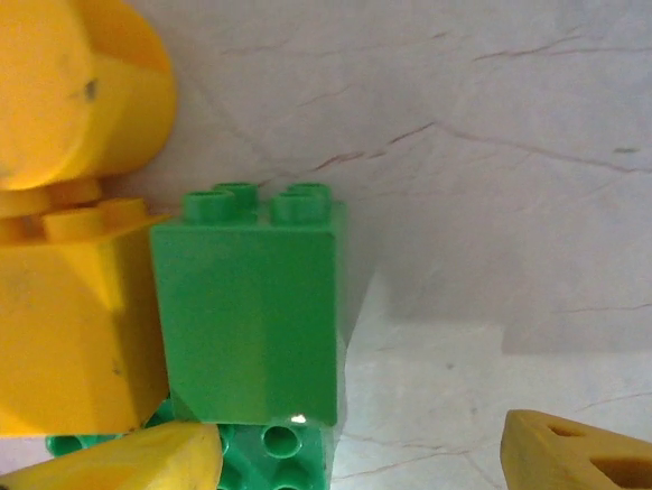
In a mirrored copy of this image, which would be further left, the yellow neighbour at [66, 324] or the tall green brick at [252, 308]? The tall green brick.
If the gripper swept sideways toward the yellow neighbour at [66, 324], which of its sides, right or left, would the gripper reach first, as seen from the camera? Right.
